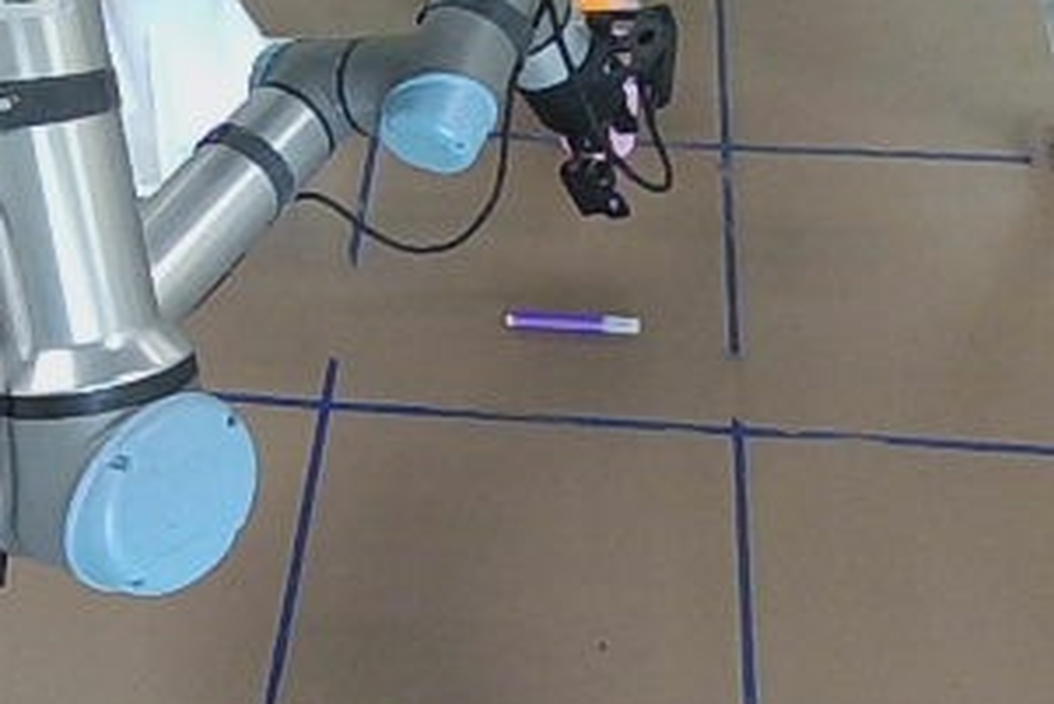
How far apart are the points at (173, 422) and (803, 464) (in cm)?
70.6
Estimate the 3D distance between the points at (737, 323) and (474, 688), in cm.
48.3
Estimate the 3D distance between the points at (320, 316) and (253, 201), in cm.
38.8
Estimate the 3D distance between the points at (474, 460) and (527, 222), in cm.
31.9
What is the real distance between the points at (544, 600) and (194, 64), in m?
0.693
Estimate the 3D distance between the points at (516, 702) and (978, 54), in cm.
102.1
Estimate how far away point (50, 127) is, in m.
0.657
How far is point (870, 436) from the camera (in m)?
1.236
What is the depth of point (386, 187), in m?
1.426
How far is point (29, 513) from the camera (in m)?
0.705
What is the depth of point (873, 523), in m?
1.182
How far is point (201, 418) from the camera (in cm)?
70.7
